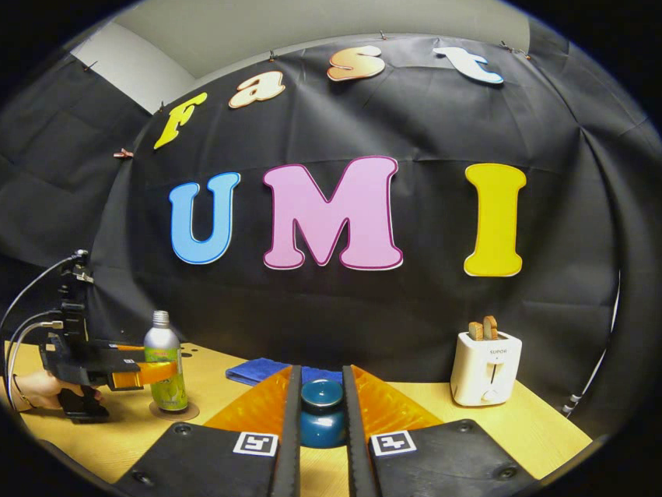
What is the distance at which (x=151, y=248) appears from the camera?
867 millimetres

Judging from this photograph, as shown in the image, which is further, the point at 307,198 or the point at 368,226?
the point at 307,198

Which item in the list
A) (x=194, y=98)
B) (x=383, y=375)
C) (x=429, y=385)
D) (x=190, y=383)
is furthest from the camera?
(x=194, y=98)

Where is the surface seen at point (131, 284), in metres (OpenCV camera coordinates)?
(-0.937, 0.181, 0.886)

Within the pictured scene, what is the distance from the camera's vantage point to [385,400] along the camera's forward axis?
0.09 m

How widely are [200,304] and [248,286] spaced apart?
0.24 meters

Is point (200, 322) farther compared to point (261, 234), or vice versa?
point (200, 322)

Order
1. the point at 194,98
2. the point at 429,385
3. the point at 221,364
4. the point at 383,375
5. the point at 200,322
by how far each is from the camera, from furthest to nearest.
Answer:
the point at 194,98 → the point at 200,322 → the point at 221,364 → the point at 383,375 → the point at 429,385

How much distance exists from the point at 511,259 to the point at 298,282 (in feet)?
1.82

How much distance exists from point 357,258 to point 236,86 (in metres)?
1.16

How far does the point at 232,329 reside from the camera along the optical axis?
29.32 inches

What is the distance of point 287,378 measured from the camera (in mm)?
120

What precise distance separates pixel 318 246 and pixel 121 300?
984 millimetres

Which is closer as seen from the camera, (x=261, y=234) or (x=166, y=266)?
(x=261, y=234)

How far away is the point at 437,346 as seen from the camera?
55.0cm

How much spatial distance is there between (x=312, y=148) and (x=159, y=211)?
2.365 ft

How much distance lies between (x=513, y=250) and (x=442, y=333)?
0.29 m

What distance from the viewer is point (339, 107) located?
702 mm

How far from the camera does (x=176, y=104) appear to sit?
115.4 cm

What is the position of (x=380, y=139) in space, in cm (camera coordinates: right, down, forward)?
(14.1, -34.7, 62.7)

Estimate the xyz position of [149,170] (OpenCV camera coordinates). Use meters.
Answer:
(-0.941, -0.479, 0.992)

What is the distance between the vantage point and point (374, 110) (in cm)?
65.0

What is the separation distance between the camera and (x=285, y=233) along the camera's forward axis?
68.9cm
